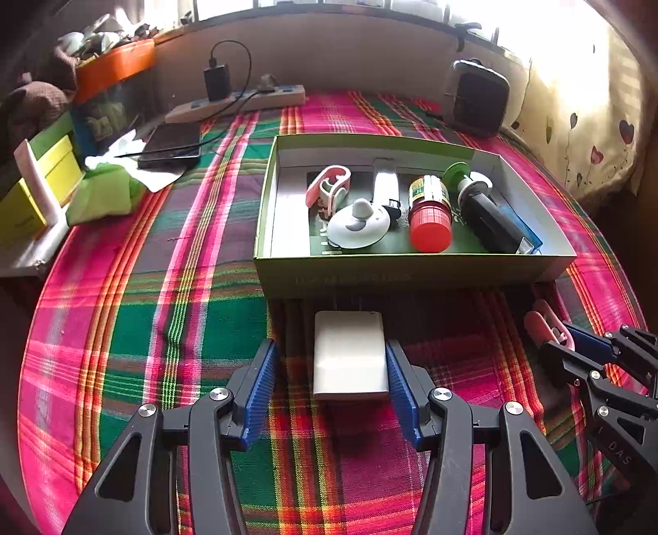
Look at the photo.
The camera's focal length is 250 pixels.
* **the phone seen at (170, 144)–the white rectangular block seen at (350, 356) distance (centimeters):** 31.0
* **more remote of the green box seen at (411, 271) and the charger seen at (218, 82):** charger
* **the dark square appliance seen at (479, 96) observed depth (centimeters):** 27.9
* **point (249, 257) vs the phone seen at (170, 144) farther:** phone seen at (170, 144)
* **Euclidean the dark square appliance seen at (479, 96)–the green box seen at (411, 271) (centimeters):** 39.3
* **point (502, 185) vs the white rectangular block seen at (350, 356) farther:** point (502, 185)
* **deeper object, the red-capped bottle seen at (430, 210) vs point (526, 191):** point (526, 191)
